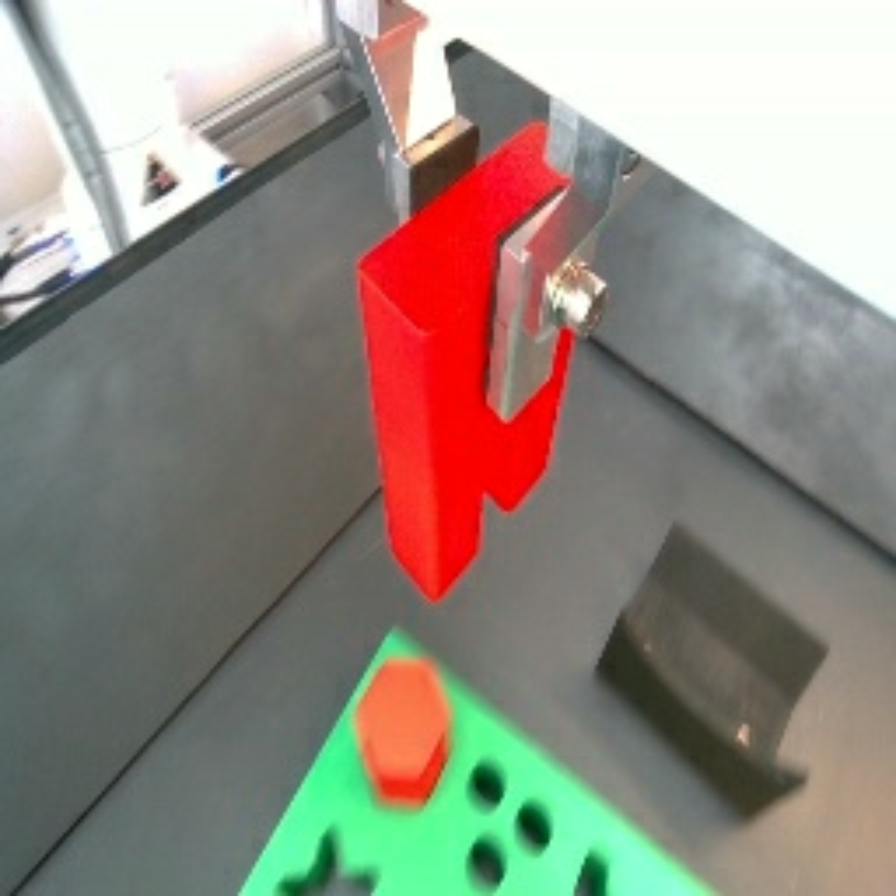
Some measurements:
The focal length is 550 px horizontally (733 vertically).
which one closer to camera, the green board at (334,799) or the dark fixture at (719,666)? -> the green board
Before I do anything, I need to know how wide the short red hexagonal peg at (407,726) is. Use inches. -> 1.8in
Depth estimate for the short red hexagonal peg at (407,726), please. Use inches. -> 11.6in
